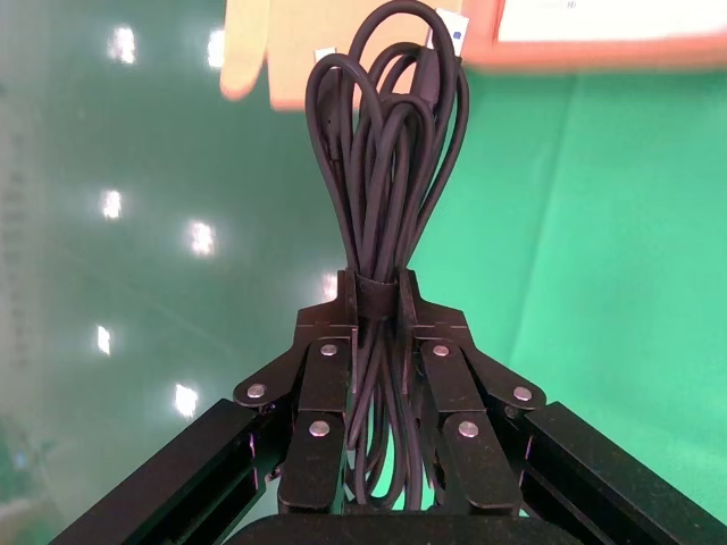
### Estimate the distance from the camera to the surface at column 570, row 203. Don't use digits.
fourteen inches

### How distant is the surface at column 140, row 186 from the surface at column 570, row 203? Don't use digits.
twenty-two inches

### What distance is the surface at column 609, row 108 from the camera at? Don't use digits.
thirteen inches

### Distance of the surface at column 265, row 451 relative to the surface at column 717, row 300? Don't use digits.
twelve inches

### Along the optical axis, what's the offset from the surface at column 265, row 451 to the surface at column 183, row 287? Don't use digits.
twenty-one inches

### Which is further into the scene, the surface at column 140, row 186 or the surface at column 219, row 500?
the surface at column 140, row 186

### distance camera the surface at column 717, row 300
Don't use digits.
twelve inches

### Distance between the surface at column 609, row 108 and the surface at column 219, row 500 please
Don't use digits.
thirteen inches

